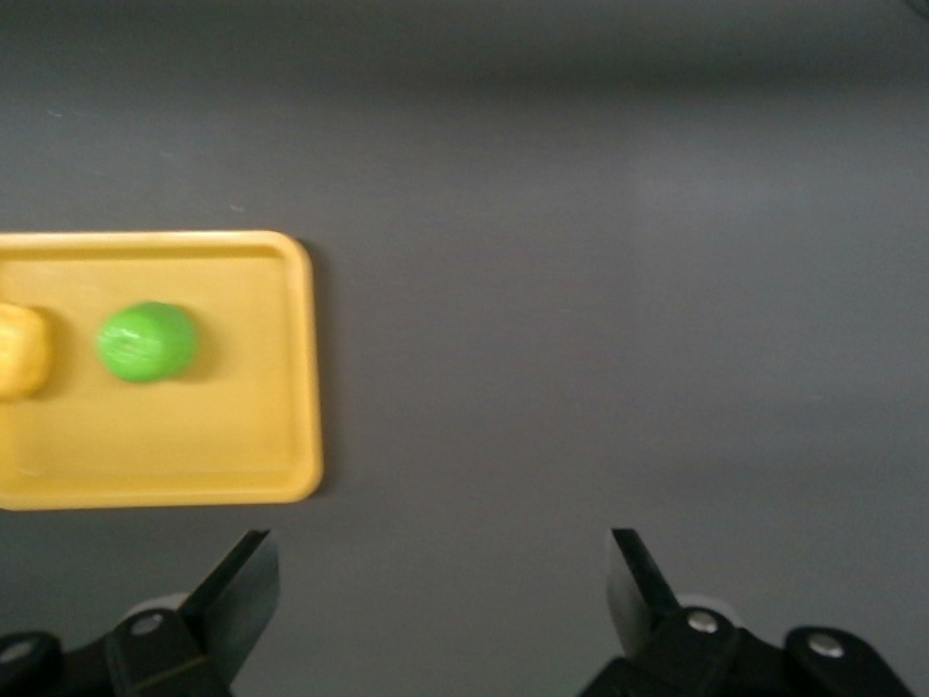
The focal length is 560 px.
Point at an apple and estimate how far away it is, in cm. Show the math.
Location: (147, 344)
Opposite edges: (146, 302), (146, 382)
Apparent size = 382 - 302 = 80 px
Real size ≈ 7.5 cm
Depth = focal length * real size / apparent size = 560 * 7.5 / 80 = 52.5 cm
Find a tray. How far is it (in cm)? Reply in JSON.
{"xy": [219, 437], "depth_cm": 57.1}
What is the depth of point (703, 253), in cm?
57.1
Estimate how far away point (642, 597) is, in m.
0.11
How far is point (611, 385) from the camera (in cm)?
58.7
